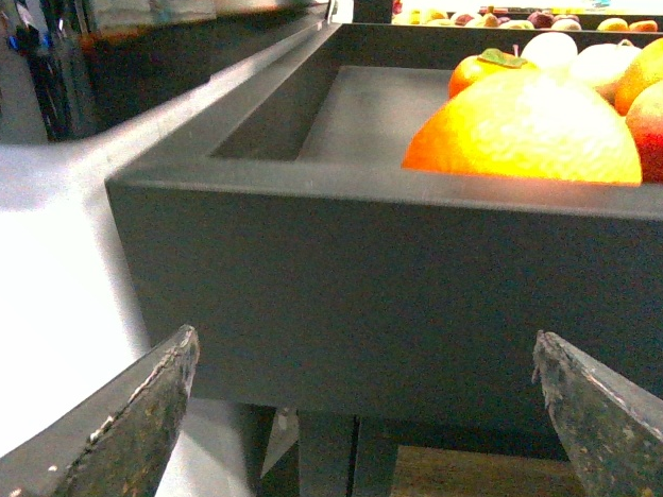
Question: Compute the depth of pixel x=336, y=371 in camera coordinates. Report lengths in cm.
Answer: Close to 16.3cm.

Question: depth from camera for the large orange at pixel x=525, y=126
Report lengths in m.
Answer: It's 0.152m away.

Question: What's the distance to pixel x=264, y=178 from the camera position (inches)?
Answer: The depth is 5.3in.

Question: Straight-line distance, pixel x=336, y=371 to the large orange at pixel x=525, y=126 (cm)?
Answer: Approximately 11.4cm.

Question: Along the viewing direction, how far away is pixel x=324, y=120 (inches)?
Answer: It's about 17.5in away.

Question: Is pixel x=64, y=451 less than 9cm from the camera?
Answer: Yes.

